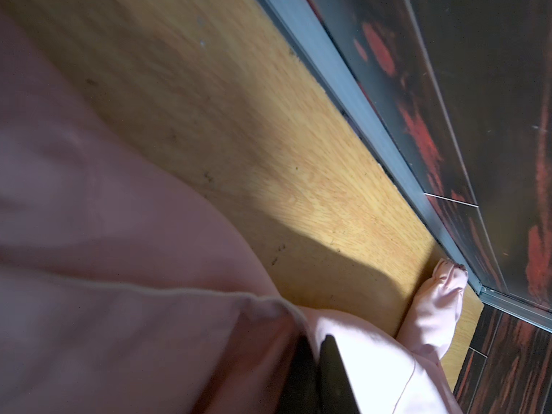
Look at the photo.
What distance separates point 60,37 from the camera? 3.3 in
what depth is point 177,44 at 3.8 in
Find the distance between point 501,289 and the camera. 18.5 in
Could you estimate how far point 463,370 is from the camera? 21.0 in
